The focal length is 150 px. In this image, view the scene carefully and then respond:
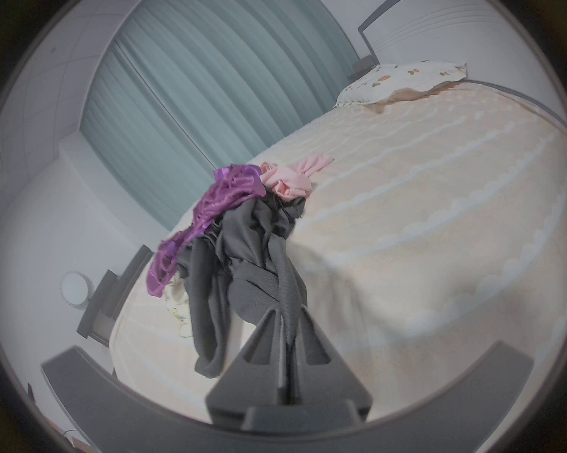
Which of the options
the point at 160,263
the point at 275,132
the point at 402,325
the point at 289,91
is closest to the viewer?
the point at 402,325

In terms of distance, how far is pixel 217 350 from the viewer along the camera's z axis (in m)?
0.12

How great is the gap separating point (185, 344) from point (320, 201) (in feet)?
1.03

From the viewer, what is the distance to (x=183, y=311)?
8.16 inches

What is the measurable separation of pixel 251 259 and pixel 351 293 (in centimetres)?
10.9

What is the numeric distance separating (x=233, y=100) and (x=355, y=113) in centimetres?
116.6

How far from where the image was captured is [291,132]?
4.169 feet

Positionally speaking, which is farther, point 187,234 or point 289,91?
point 289,91

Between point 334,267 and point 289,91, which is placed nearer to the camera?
point 334,267

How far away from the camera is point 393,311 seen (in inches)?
3.43

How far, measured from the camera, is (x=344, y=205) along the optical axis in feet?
0.63

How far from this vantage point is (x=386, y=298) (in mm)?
96

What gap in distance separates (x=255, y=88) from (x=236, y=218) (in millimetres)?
1433

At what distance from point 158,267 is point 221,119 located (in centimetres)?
149.6

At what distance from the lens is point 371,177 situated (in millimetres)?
195

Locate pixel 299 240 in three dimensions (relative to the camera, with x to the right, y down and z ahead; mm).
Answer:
(22, 18, 198)

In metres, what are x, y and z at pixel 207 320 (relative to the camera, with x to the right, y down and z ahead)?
(-0.086, 0.107, 0.146)

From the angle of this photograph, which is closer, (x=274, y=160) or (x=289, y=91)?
(x=274, y=160)

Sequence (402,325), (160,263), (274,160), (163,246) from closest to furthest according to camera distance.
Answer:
(402,325) < (160,263) < (163,246) < (274,160)

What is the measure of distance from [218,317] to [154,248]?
108.85 inches

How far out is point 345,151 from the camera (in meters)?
0.30

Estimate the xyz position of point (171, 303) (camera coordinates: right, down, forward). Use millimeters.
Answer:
(-202, 139, 221)

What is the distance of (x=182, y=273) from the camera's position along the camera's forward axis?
23.1 centimetres
